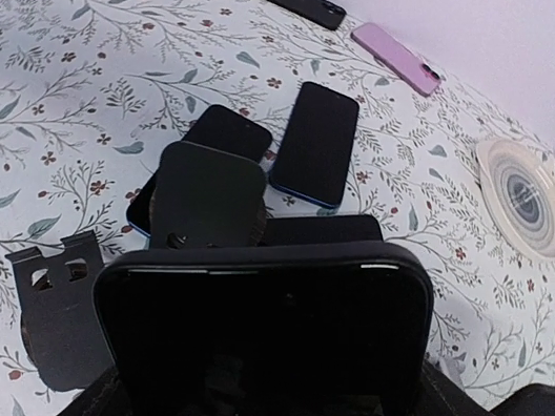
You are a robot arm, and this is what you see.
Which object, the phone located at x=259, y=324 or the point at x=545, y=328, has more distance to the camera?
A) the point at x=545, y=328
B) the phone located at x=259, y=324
A)
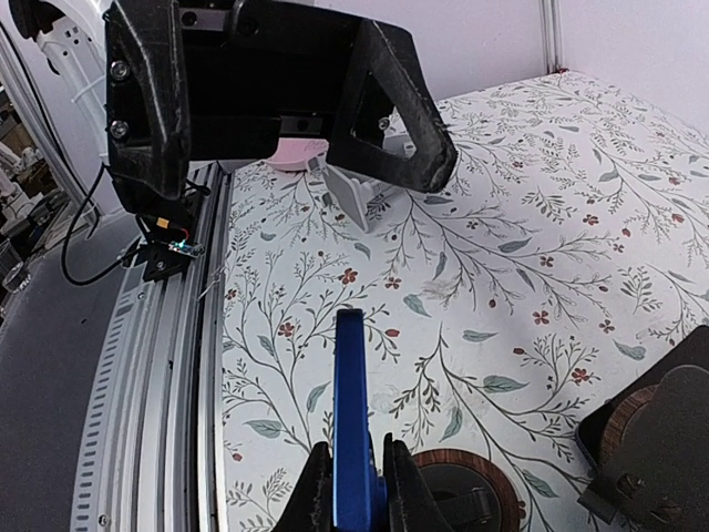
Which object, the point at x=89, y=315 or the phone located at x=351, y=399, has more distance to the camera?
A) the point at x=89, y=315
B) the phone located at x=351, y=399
A)
